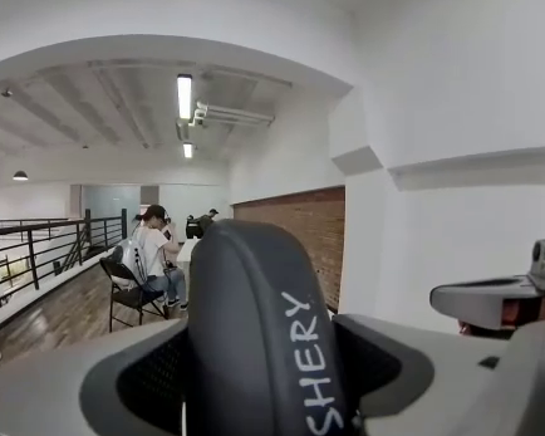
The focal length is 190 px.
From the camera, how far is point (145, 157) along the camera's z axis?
12.956ft

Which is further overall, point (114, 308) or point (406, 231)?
point (114, 308)

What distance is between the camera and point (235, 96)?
2.564m

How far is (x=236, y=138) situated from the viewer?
156.82 inches

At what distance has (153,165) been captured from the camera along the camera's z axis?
405.8 centimetres

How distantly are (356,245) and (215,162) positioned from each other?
4303 mm

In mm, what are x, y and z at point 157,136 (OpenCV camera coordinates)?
(-2595, -1932, 3734)

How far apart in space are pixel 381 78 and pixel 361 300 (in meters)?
1.618

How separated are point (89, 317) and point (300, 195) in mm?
2751

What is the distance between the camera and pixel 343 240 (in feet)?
5.831

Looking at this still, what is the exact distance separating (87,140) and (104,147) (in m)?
0.474

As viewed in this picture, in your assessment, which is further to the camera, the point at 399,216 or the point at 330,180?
the point at 330,180

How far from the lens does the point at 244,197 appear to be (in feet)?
12.910

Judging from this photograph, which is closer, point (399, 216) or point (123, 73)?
point (399, 216)

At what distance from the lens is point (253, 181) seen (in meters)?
3.520

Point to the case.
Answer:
(263,376)

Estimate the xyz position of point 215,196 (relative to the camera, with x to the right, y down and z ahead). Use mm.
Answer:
(-1479, -570, 4781)

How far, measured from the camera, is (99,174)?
3463mm
